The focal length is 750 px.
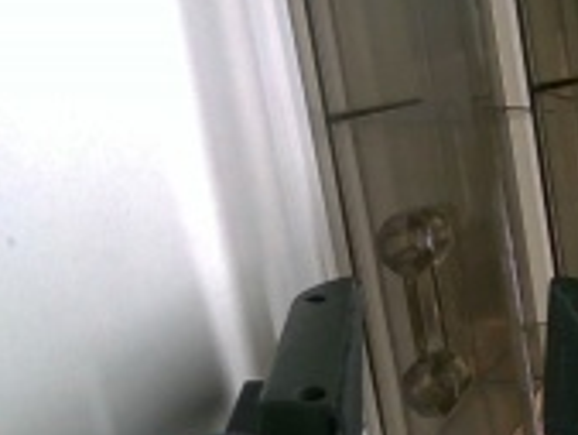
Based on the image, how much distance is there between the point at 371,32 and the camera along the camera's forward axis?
142 millimetres

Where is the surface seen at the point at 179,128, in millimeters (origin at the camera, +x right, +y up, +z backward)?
(-15, 12, -109)

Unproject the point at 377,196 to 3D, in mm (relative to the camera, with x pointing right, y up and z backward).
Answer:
(16, 4, -134)

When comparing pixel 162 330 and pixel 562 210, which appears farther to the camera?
pixel 562 210

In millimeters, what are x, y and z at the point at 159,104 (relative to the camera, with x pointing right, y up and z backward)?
(-17, 15, -106)

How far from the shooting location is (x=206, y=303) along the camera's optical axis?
4.27 inches

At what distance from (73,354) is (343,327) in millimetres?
31

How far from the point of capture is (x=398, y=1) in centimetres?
14.0

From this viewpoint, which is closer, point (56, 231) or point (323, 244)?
point (56, 231)

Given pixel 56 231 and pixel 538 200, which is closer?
pixel 56 231

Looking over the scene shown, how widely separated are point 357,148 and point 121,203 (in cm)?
5.3

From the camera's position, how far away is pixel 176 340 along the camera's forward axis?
10.2cm

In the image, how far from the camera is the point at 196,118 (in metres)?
0.112

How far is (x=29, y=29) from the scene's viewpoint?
8.8 centimetres

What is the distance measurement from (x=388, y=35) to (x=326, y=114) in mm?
19

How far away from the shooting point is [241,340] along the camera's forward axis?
11.4 cm

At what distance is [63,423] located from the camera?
8.4cm

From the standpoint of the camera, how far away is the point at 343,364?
0.078 m

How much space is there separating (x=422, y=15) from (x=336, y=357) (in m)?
0.083

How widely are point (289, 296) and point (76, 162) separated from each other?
0.046m
